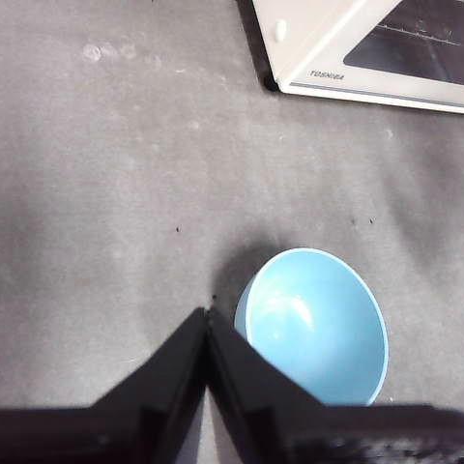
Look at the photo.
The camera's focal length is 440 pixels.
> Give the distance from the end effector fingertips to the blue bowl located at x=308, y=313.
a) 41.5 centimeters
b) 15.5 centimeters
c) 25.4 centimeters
c)
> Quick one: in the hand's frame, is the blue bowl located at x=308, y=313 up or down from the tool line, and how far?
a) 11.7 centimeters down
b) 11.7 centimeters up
a)
